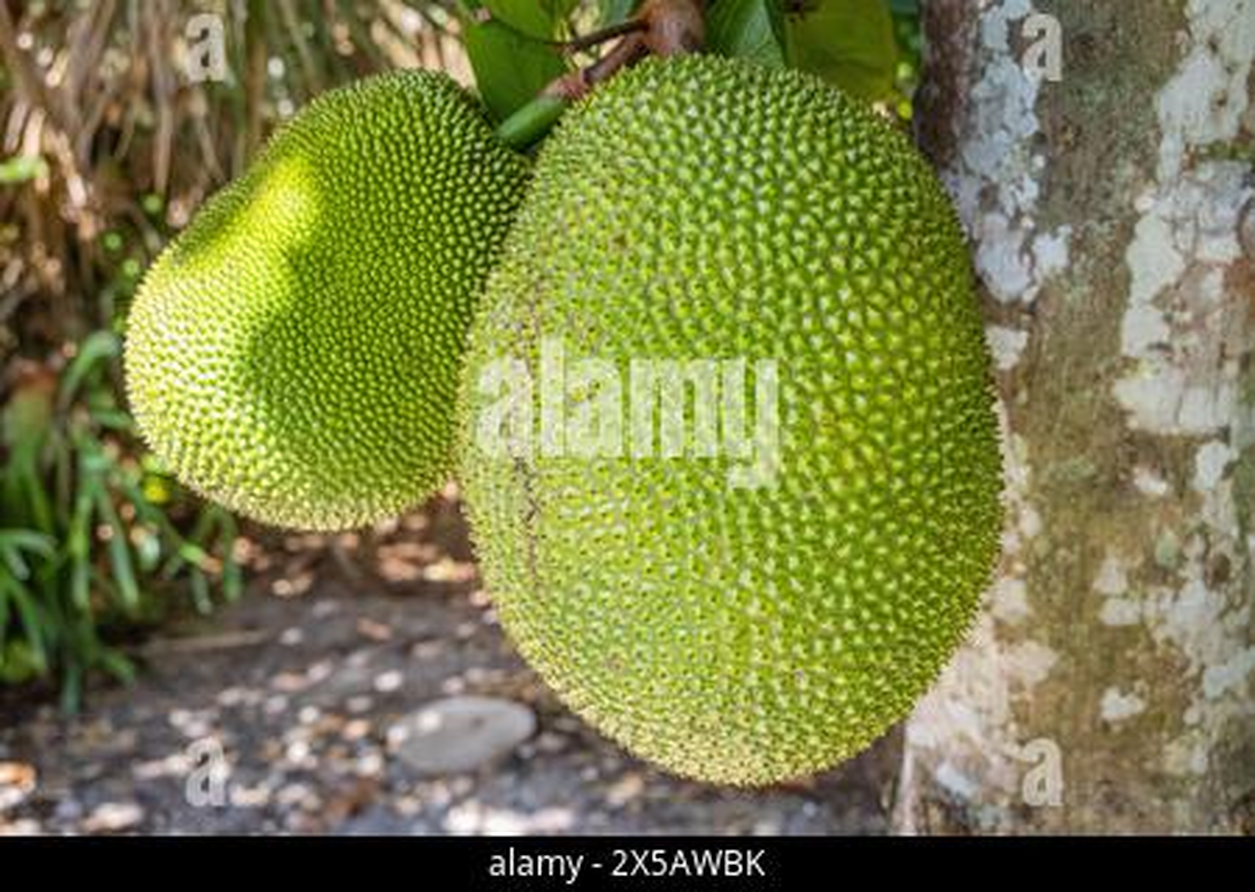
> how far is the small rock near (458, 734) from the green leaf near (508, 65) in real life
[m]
Approx. 1.33 m
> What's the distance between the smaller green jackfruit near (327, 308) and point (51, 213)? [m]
Approx. 1.53 m
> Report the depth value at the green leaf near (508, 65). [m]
Approx. 1.37 m
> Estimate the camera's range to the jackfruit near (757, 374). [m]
Approx. 1.13 m
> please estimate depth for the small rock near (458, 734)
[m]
Approx. 2.58 m
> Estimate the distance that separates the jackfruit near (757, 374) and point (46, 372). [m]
Approx. 1.91 m
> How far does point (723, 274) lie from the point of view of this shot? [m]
Approx. 1.15 m
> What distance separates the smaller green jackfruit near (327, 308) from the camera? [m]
Approx. 1.34 m
